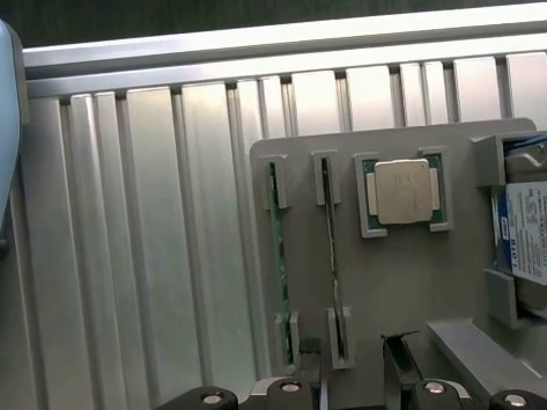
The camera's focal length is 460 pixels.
- the square silver processor at pixel 401,183 measured width: 4.0 cm
